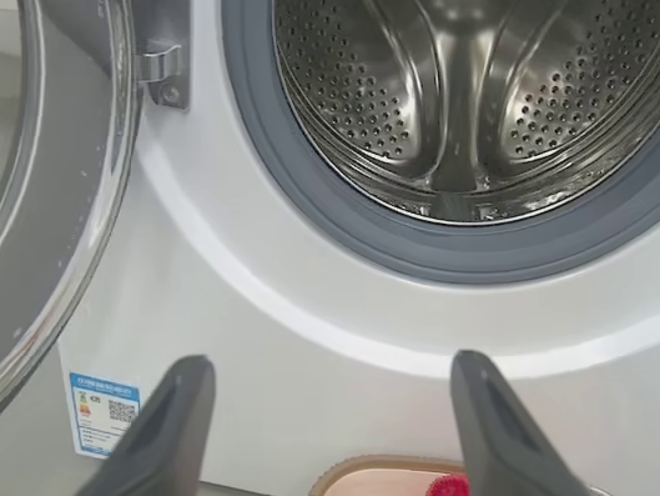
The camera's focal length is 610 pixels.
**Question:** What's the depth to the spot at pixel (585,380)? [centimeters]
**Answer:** 46.7 centimeters or so.

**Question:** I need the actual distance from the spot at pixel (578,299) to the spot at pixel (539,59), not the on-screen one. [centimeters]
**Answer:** Around 30.5 centimeters, point to point.

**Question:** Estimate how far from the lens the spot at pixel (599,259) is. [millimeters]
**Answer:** Close to 440 millimeters.

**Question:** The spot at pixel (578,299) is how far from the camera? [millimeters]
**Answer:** It's roughly 456 millimeters from the lens.

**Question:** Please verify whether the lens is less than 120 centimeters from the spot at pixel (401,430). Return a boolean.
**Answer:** True

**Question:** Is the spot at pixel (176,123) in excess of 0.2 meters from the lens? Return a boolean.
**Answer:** True

